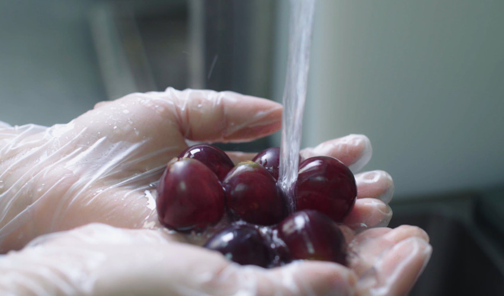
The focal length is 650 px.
the dark purple grape at column 189, row 196 width across = 1.2 inches
Euclidean distance the dark purple grape at column 189, row 196 to the grape at column 242, row 245 = 1.5 inches
